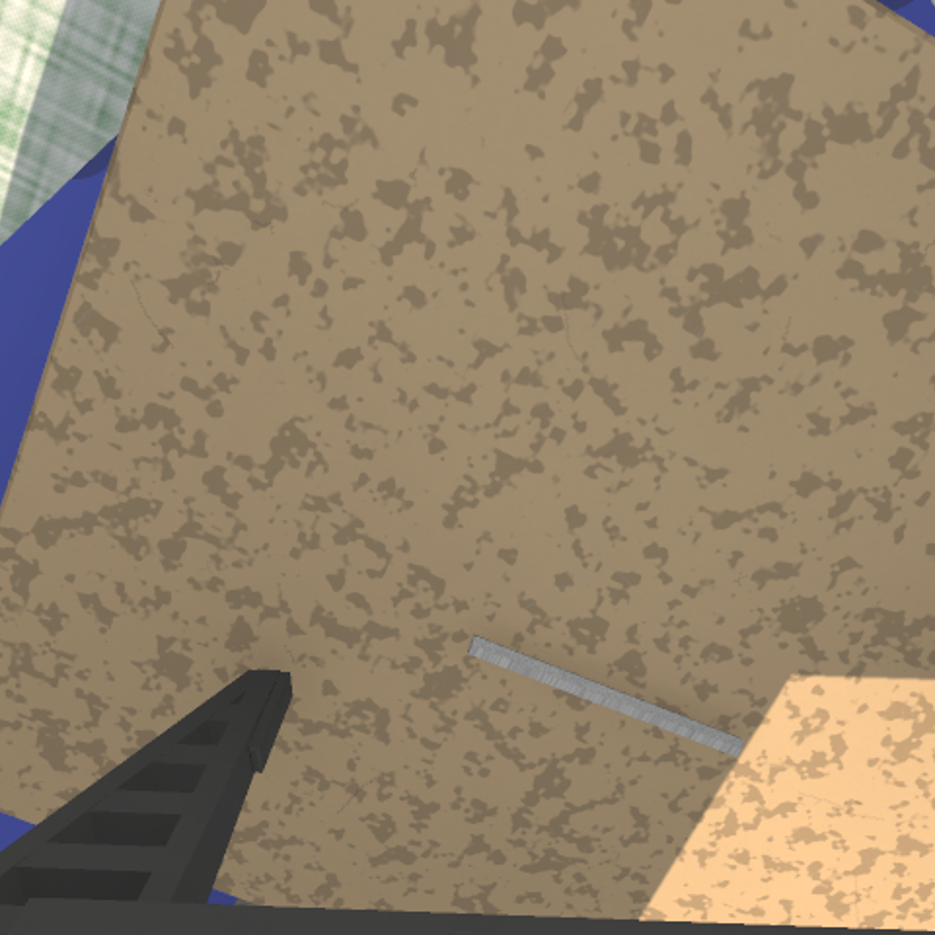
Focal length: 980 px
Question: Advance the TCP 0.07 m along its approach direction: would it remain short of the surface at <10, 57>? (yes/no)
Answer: no

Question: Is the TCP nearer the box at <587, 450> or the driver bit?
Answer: My pick is the driver bit.

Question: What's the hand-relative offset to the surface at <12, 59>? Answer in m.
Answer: 0.094 m left, 0.082 m up and 0.049 m forward, relative to the hand.

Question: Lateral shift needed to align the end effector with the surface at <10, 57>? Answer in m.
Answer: Close to 0.094 m left.

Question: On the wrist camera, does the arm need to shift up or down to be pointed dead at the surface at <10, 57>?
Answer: Go up.

